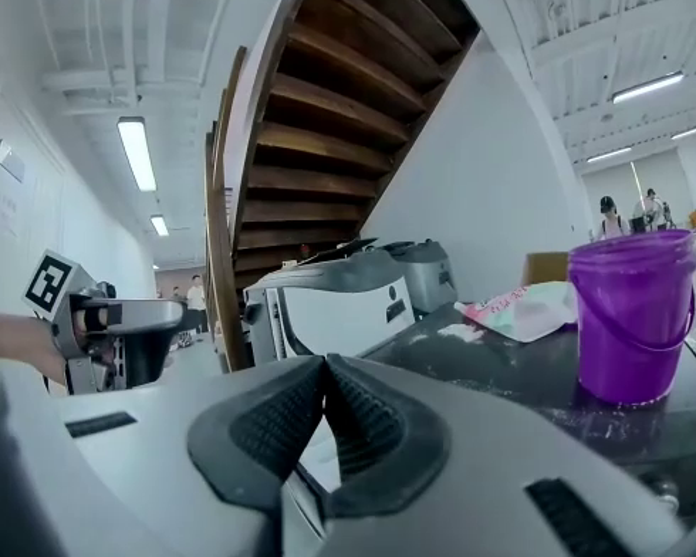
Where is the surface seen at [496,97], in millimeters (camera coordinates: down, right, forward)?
(-1126, 999, 956)

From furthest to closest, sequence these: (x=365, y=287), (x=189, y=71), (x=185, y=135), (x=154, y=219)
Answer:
(x=154, y=219)
(x=185, y=135)
(x=189, y=71)
(x=365, y=287)

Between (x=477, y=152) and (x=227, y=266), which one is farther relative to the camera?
(x=227, y=266)

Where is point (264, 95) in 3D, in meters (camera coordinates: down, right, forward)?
(-0.848, -0.380, 0.744)

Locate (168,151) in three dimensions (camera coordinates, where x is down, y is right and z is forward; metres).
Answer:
(-1.305, -1.898, 1.576)

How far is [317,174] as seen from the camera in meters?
1.411

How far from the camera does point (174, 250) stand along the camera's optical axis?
3.929 metres

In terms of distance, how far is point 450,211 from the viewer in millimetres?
1391

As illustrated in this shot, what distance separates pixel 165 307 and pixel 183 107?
2.125 meters

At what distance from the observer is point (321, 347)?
0.668m

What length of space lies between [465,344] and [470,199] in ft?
4.041

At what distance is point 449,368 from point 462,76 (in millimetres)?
1806

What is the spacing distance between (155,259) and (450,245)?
17.256 ft

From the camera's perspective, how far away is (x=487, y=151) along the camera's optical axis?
3.659 ft

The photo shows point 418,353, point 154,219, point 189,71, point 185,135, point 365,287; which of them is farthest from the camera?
point 154,219

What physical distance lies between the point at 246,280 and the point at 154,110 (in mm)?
1747

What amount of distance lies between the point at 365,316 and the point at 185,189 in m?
3.246

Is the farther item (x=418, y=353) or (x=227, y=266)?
(x=227, y=266)

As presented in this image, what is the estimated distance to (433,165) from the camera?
1393 mm

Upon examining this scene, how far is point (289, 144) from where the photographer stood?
1.037 m

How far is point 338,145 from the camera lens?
1268mm

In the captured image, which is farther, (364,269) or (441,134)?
(441,134)

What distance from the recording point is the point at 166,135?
137.0 cm
